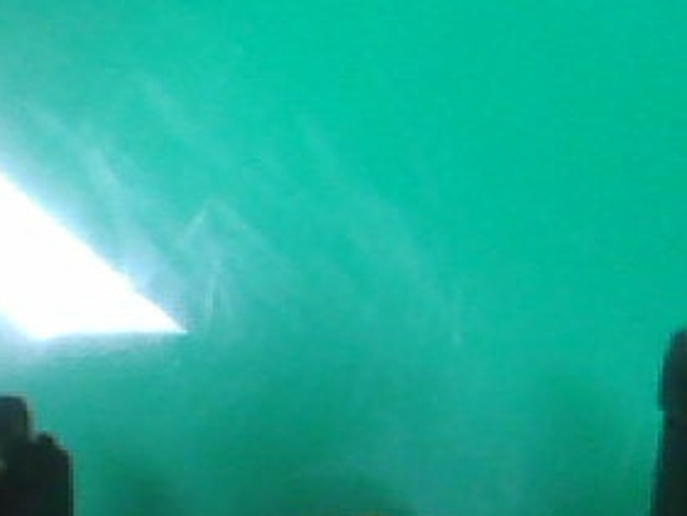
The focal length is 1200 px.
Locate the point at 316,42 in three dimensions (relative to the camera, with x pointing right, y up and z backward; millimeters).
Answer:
(-4, 32, -176)

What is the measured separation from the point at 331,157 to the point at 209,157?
0.058ft

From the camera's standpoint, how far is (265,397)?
0.553 feet

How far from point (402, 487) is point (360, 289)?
28mm

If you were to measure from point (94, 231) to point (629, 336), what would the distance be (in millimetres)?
78

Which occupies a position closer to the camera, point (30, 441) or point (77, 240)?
point (30, 441)

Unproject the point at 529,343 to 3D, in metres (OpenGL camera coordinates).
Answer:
(0.027, -0.012, -0.174)

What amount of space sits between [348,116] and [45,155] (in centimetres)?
4.4

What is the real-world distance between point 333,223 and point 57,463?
6.7 centimetres

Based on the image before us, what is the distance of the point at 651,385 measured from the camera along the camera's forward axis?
0.579 feet

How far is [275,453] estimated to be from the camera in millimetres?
168

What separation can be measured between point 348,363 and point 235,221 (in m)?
0.025

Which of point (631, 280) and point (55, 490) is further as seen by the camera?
point (631, 280)

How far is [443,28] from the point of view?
0.179m

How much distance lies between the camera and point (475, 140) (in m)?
0.177

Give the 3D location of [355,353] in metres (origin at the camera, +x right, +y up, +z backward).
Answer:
(0.002, -0.013, -0.171)

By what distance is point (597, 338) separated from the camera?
17.6 cm

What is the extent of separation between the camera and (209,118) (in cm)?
17.2

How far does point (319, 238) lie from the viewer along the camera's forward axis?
17.2 centimetres

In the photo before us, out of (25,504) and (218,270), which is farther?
(218,270)

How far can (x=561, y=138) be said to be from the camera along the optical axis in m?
0.179
